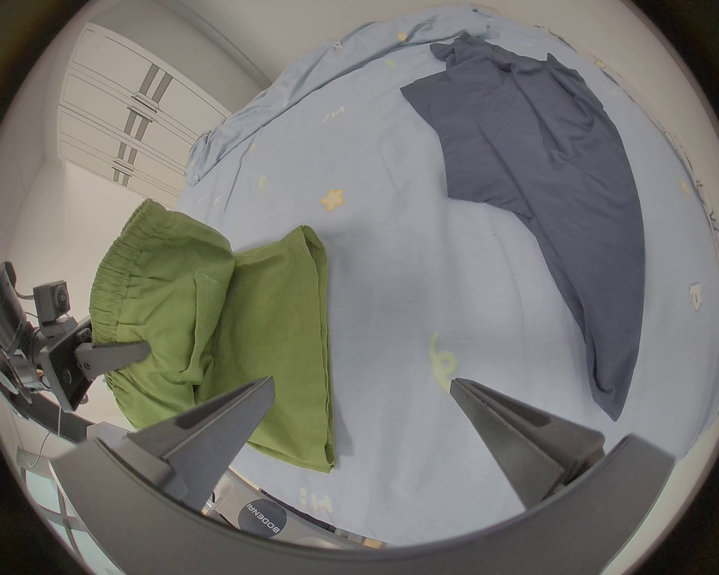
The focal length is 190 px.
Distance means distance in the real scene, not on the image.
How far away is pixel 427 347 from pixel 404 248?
3.80 inches

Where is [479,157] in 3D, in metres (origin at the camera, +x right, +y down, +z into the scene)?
(0.127, -0.138, 0.159)

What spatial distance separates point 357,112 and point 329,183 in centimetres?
17.9

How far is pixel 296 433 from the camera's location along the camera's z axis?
0.174 m

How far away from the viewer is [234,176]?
43.9 cm

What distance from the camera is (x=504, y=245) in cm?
14.4

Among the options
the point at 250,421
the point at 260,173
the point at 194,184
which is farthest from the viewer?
the point at 194,184

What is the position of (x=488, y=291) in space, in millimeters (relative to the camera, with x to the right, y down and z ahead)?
(108, 3, 144)

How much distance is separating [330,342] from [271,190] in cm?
30.2

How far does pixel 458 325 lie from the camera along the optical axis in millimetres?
150

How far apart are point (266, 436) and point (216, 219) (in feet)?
1.639

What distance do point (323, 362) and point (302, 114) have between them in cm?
54.9

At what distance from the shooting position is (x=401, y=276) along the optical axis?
181mm

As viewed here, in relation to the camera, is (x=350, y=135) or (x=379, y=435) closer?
(x=379, y=435)

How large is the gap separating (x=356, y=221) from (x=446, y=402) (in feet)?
0.674

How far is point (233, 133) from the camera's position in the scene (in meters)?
0.530

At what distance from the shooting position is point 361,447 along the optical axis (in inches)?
6.21

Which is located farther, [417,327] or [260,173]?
[260,173]

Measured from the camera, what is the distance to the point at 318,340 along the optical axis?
0.197 metres

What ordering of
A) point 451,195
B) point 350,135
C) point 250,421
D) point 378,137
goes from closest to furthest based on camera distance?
point 250,421 → point 451,195 → point 378,137 → point 350,135

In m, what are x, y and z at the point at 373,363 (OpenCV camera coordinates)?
(0.013, 0.071, 0.174)

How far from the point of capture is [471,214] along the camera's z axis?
6.41 inches

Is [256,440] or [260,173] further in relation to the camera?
[260,173]
